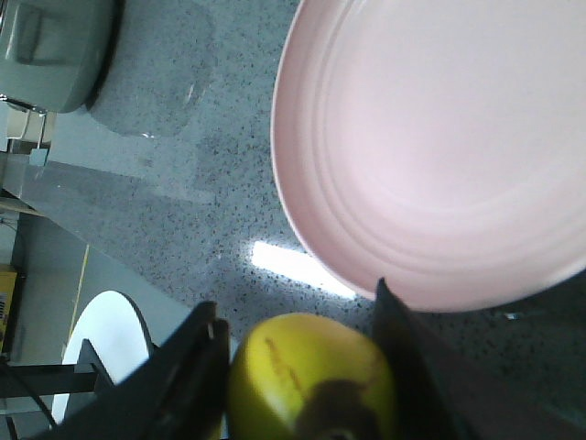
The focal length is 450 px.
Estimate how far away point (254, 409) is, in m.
0.076
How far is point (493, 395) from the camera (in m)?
0.069
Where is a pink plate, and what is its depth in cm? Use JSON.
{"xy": [430, 118], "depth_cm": 20.2}
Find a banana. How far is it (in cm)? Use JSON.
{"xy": [309, 379], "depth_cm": 7.6}
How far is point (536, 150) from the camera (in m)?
0.164
